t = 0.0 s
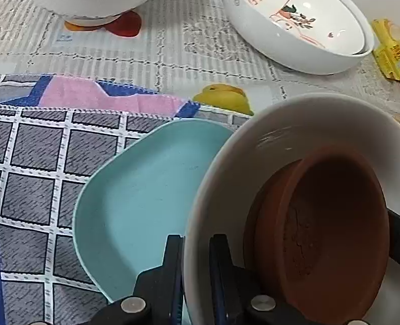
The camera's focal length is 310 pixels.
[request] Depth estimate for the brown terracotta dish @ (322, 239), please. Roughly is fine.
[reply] The camera sees the brown terracotta dish @ (322, 239) at a depth of 131 millimeters.
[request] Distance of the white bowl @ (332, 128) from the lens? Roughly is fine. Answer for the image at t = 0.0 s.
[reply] The white bowl @ (332, 128) has a depth from the camera of 125 millimeters.
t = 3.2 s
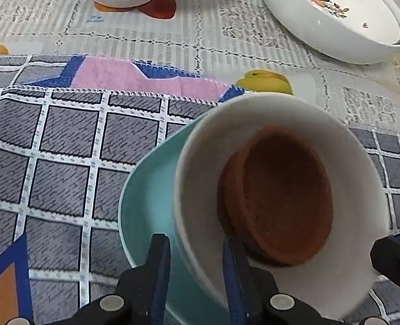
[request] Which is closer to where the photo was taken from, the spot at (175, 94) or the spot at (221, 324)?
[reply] The spot at (175, 94) and the spot at (221, 324) differ in depth, and the closer of them is the spot at (221, 324).
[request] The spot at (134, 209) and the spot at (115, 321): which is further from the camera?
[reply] Comparing the spot at (115, 321) and the spot at (134, 209), the more distant object is the spot at (134, 209).
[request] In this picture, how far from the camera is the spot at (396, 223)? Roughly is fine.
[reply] Seen from the camera, the spot at (396, 223) lies at a depth of 242 millimeters.
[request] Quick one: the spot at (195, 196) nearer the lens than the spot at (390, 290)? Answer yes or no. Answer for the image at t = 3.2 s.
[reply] Yes
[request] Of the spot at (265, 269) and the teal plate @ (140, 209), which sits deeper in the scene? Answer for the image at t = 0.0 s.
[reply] Ranking the spot at (265, 269) and the teal plate @ (140, 209) by depth, the farther comes out as the teal plate @ (140, 209).
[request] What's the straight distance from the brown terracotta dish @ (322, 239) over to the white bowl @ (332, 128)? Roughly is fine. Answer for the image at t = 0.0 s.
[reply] The real-world distance between the brown terracotta dish @ (322, 239) and the white bowl @ (332, 128) is approximately 50 millimeters.
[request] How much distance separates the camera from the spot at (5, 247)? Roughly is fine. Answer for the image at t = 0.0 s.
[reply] The camera is separated from the spot at (5, 247) by 175 millimeters.
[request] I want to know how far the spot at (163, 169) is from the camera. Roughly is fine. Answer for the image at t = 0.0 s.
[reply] The spot at (163, 169) is at a depth of 218 millimeters.
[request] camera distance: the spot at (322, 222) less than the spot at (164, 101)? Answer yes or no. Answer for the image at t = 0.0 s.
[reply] Yes
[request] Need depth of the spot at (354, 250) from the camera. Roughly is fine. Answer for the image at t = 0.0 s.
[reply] The camera is separated from the spot at (354, 250) by 121 millimeters.
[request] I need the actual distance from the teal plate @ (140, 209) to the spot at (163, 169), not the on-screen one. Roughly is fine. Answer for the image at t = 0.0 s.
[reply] The estimated distance from the spot at (163, 169) to the teal plate @ (140, 209) is 33 millimeters.
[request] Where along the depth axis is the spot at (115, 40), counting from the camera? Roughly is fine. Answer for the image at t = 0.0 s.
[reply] The z-distance from the camera to the spot at (115, 40) is 289 millimeters.
